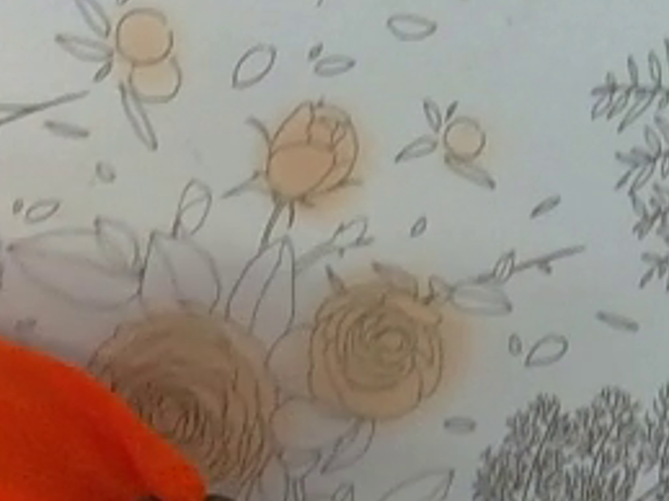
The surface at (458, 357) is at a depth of 202 millimetres.
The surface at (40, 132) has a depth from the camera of 191 millimetres.
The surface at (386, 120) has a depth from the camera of 202 millimetres.
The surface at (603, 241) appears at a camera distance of 208 millimetres.
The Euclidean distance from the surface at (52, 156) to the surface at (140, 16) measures 31 millimetres.
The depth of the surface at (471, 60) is 205 millimetres.
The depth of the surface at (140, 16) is 195 millimetres.
